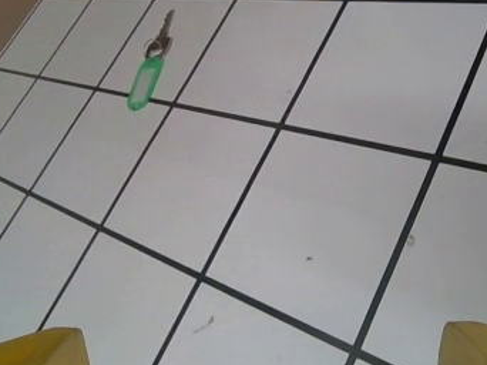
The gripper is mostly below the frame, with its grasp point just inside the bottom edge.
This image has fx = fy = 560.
Operator: Looking at the image, how far left or right of the fingertips is the green tag?
Robot: left: 8.4 centimetres
Operator: What's the remaining forward stroke to the green tag?
Robot: 35.1 centimetres
